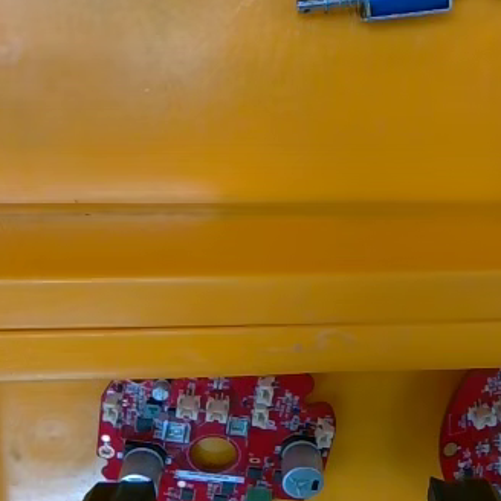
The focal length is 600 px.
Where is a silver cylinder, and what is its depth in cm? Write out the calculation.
Location: (303, 469)
Edge pixels: (302, 442), (302, 498)
Size in pixels = 498 - 442 = 56 px
True size ≈ 2.1 cm
Depth = focal length * true size / size in pixels = 600 * 2.1 / 56 = 22.5 cm
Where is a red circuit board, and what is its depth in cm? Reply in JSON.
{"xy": [475, 422], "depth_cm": 23.5}
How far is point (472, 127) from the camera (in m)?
0.223
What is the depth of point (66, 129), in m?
0.212
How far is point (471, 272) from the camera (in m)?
0.168
